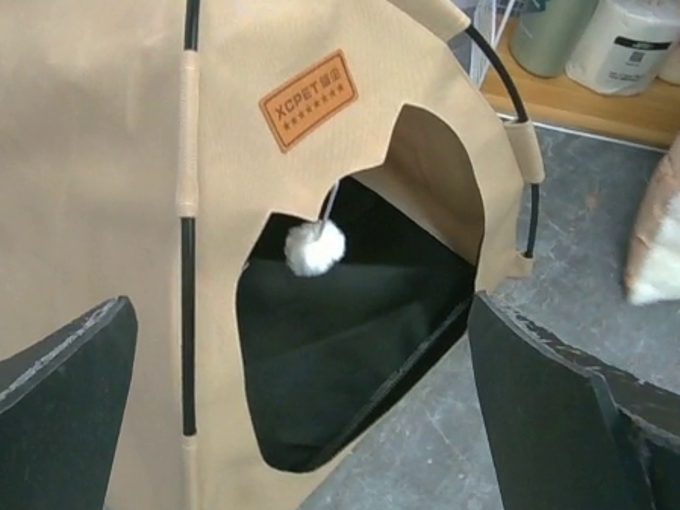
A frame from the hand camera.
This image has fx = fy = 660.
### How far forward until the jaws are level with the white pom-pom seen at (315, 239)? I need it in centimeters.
21.2 centimeters in the pointing direction.

